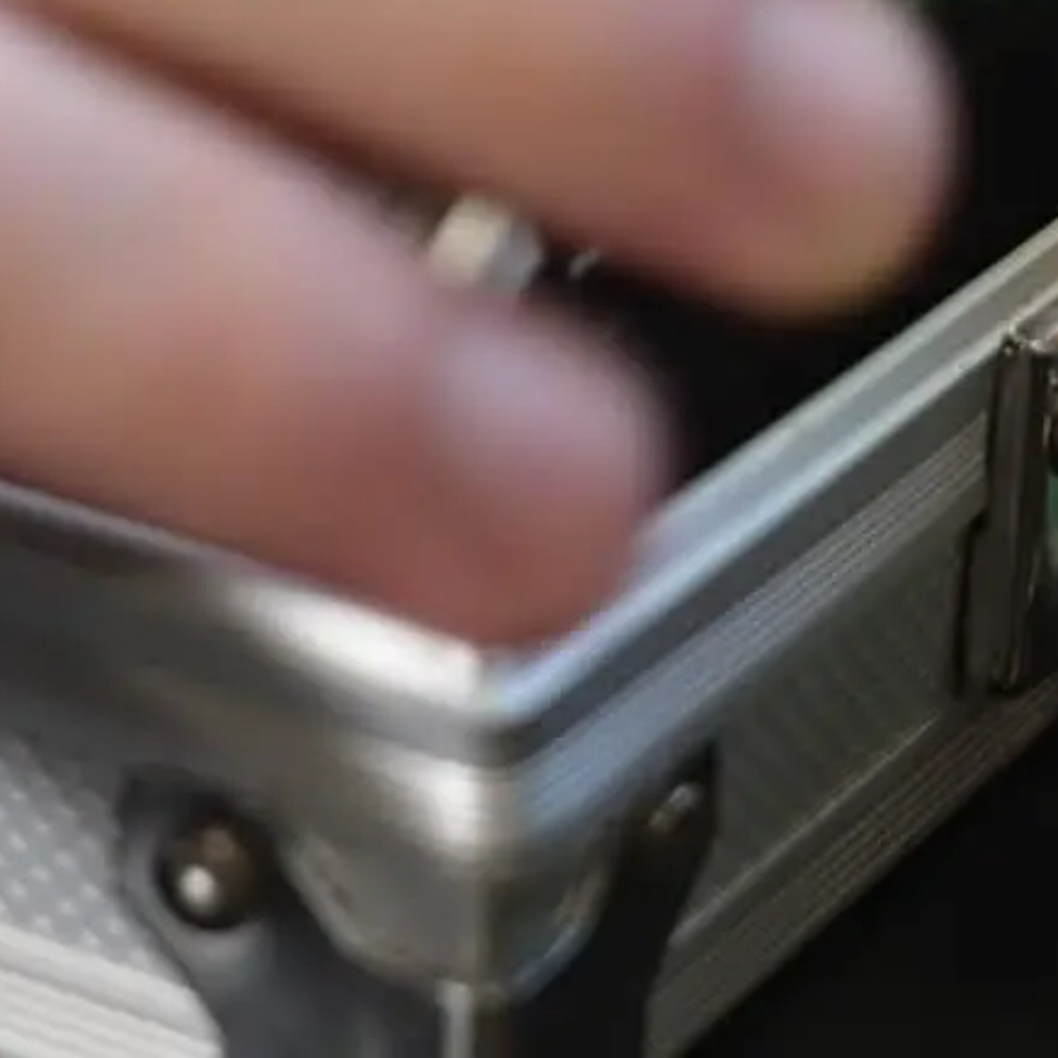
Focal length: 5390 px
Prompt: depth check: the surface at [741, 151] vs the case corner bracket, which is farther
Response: case corner bracket

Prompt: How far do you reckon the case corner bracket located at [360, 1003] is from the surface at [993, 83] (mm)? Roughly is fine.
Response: 93

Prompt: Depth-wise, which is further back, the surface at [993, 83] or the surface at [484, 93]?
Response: surface at [993, 83]

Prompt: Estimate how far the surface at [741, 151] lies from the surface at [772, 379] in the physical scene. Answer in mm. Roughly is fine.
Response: 84

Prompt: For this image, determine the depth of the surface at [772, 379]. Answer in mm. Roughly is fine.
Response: 385

